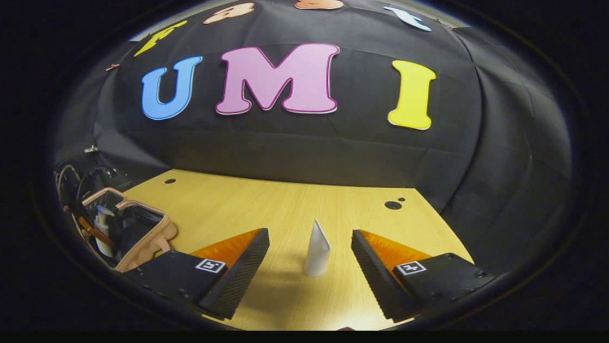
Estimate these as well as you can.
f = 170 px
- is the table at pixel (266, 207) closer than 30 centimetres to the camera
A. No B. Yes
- A. No
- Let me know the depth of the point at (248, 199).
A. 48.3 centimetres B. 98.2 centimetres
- A. 48.3 centimetres
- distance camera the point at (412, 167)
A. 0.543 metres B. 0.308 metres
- A. 0.543 metres
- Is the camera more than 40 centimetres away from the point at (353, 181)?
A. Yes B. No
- A. Yes
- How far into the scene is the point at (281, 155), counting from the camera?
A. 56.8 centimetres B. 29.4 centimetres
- A. 56.8 centimetres
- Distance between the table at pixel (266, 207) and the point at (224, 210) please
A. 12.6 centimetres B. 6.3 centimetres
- A. 12.6 centimetres
